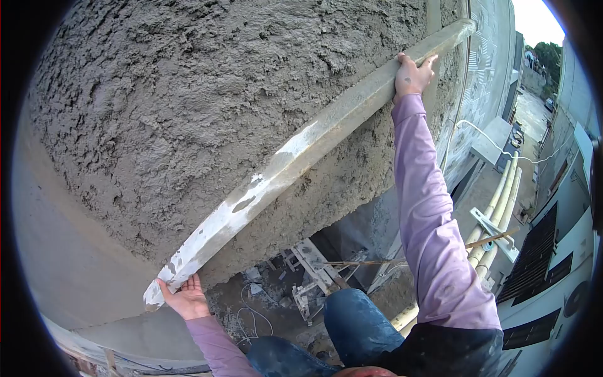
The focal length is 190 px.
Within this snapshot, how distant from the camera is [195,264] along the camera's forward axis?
0.321 metres

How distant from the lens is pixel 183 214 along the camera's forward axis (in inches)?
11.94

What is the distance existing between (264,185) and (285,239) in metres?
0.274

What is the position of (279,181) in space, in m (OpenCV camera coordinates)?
(-0.047, -0.008, 0.307)

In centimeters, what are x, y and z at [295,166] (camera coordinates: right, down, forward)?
(-2.2, -3.3, 30.4)

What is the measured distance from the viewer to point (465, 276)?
0.606 ft

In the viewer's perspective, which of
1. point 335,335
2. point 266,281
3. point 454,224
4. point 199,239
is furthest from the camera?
point 266,281

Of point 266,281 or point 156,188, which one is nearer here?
point 156,188

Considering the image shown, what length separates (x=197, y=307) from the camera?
11.51 inches

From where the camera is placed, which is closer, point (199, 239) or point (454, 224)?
point (454, 224)

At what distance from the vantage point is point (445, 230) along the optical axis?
25.8 cm

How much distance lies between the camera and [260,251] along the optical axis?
0.506m

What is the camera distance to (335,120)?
29.4cm

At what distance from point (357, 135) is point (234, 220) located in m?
0.312

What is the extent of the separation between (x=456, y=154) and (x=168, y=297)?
1595 mm

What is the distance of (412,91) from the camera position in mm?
271

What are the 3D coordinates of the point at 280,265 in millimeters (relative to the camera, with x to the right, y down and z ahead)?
(-572, 1604, 3677)

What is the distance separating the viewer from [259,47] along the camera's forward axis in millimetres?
204

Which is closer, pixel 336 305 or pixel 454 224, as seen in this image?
pixel 454 224

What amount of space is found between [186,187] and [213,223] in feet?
0.264

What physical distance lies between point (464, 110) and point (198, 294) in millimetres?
1317

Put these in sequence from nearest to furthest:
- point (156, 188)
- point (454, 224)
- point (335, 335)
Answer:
point (156, 188) → point (454, 224) → point (335, 335)

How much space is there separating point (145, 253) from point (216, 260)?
192 mm
